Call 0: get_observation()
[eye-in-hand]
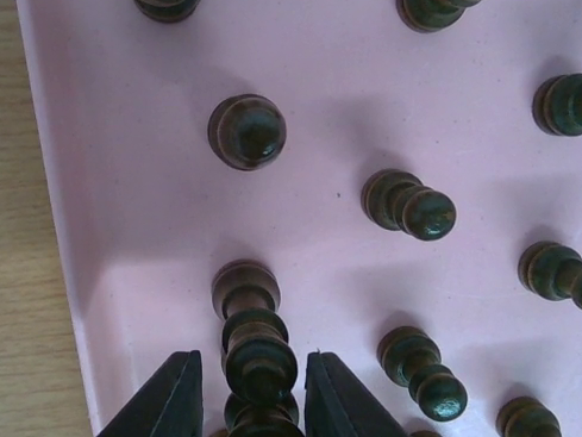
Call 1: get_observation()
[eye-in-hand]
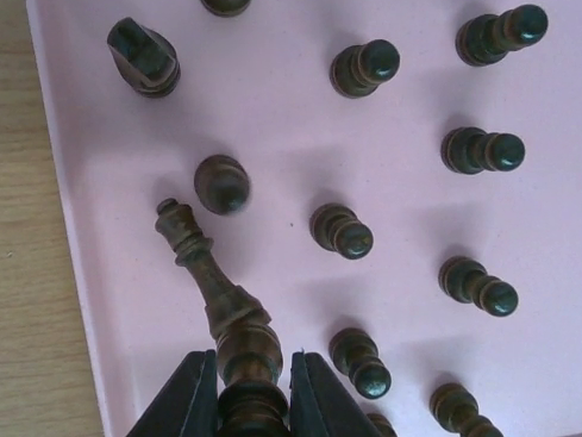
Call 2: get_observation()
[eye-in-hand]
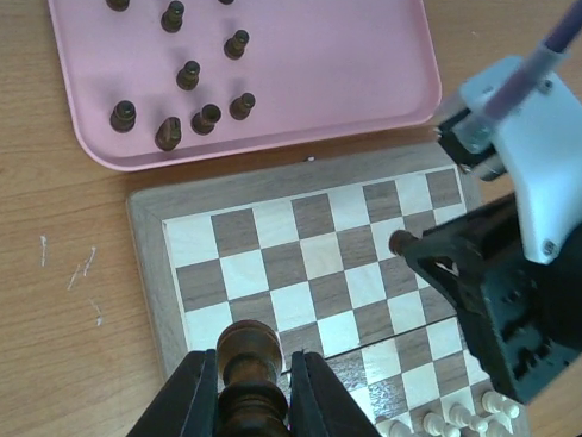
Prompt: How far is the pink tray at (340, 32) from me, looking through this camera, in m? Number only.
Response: 0.396

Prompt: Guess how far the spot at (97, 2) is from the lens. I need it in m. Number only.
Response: 0.317

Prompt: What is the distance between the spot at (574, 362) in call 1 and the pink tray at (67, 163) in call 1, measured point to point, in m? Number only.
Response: 0.192

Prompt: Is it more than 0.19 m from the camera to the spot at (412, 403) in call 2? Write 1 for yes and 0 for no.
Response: 1

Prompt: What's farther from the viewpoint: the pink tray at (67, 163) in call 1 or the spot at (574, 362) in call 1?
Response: spot at (574, 362) in call 1

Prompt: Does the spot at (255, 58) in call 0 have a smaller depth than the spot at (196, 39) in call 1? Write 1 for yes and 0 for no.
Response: 1

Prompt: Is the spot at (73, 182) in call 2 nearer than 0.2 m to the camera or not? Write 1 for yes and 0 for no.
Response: 0

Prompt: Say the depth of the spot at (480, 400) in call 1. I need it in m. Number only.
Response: 0.178

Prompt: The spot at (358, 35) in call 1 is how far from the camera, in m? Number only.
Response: 0.150

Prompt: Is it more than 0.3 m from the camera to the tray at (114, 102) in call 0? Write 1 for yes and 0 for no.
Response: 0

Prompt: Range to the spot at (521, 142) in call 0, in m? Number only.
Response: 0.128

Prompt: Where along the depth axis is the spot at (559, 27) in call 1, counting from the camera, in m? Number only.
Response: 0.162

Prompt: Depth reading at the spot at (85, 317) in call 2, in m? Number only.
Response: 0.301

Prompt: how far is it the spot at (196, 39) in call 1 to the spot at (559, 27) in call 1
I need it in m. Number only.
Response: 0.121

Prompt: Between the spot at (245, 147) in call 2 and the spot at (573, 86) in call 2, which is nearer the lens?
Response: spot at (245, 147) in call 2

